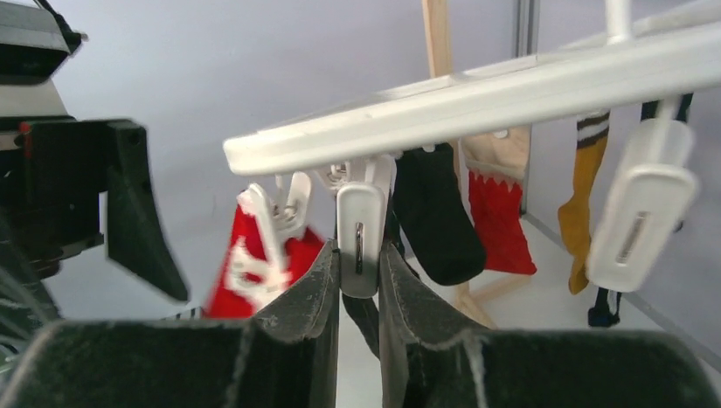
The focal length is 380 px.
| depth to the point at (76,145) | 8.8 inches. |
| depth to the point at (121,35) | 20.4 inches. |
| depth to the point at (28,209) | 8.4 inches. |
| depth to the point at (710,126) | 17.6 inches. |
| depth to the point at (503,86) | 3.7 inches. |
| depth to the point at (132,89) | 21.8 inches. |
